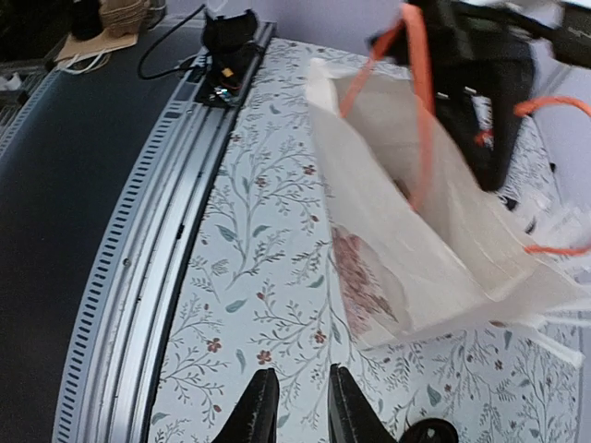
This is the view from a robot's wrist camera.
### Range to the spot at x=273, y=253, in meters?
0.415 m

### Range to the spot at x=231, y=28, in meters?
0.427 m

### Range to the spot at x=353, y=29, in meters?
0.634 m

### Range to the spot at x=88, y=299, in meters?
0.351 m

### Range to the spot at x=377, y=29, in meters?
0.620 m

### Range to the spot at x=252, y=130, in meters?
0.501 m

